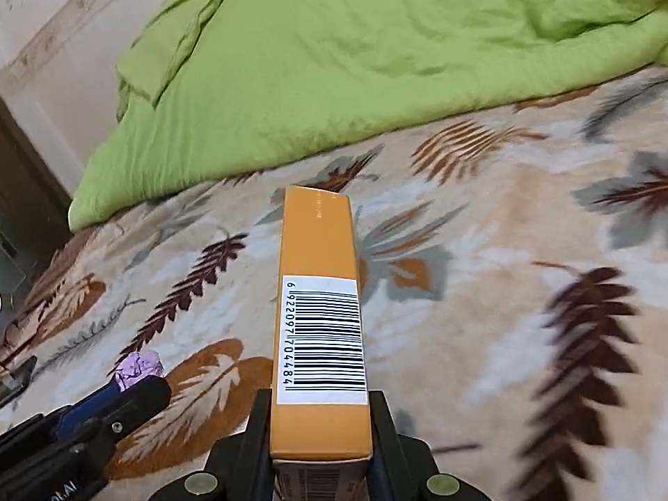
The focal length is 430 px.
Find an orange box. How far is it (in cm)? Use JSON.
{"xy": [321, 437], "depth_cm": 10.3}
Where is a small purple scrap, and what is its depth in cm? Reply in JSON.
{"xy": [127, 374], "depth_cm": 20.3}
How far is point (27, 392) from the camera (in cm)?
44.0
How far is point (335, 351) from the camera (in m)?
0.118
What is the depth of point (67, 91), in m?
1.017
